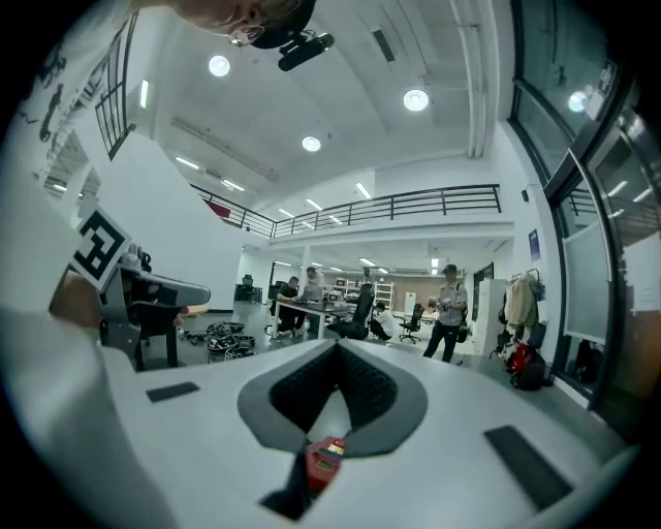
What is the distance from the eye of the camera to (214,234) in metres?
3.427

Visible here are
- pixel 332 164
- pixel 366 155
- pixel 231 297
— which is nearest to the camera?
pixel 231 297

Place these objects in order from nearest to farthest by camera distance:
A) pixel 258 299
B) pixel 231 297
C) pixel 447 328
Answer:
1. pixel 447 328
2. pixel 231 297
3. pixel 258 299

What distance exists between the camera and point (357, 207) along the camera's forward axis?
4.940 m

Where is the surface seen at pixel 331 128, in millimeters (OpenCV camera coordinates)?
(-196, -4380, 4141)

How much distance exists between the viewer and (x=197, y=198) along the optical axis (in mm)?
2813

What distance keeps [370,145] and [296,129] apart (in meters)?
2.569

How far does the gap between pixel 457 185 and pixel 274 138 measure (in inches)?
244.17

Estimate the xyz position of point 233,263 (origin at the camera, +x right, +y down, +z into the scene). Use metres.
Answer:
(-3.013, 0.034, 4.059)

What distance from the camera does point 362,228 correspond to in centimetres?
406.1

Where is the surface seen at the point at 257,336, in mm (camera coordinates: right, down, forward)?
(-1530, 1419, 2646)

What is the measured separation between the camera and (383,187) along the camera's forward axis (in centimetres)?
430.5

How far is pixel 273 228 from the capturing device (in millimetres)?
6792

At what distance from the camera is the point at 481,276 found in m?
5.067

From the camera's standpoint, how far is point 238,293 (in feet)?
19.709

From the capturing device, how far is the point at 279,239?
6140 millimetres

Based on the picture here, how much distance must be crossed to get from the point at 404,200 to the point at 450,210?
1188mm

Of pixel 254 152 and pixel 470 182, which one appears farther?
pixel 254 152

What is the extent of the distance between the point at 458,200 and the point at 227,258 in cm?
622.0

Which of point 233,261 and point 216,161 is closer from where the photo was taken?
point 233,261

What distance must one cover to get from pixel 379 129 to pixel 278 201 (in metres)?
5.642

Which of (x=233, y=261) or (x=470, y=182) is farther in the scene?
(x=233, y=261)

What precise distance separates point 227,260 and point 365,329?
4030 millimetres
